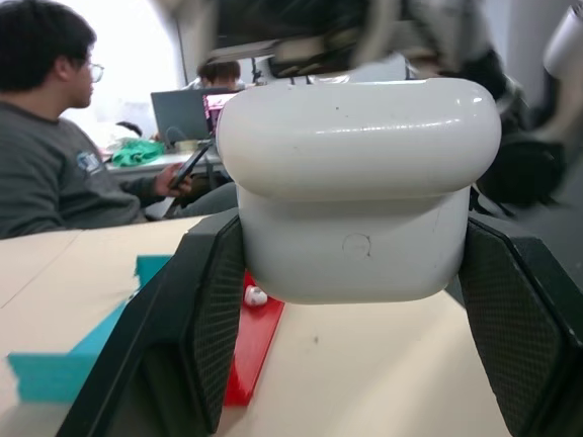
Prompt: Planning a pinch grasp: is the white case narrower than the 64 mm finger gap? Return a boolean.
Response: true

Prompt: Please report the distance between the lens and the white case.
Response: 77 mm

